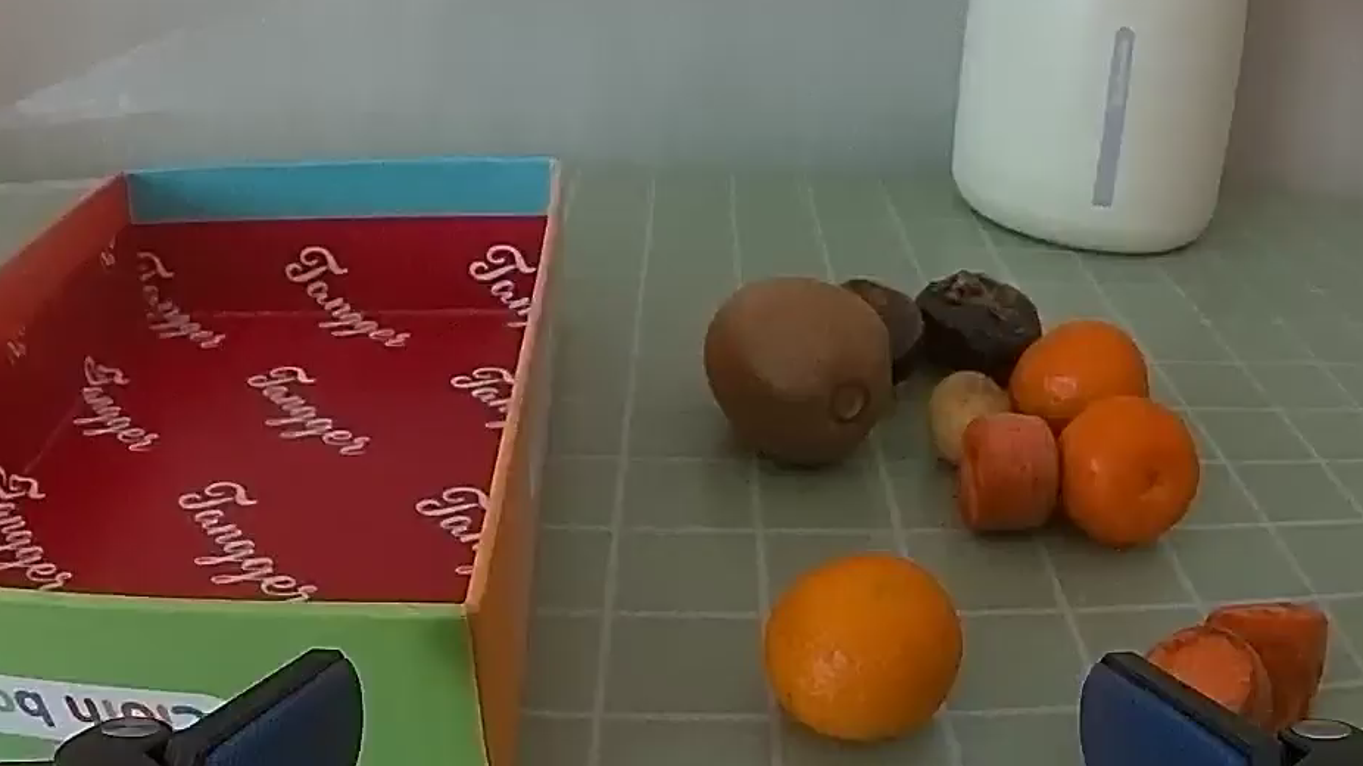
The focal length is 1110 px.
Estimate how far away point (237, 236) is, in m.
0.379
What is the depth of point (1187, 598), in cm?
26.3
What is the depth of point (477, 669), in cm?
17.1
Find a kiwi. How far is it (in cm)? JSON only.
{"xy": [795, 352], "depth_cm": 29.5}
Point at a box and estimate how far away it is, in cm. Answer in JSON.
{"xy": [239, 419], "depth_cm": 32.0}
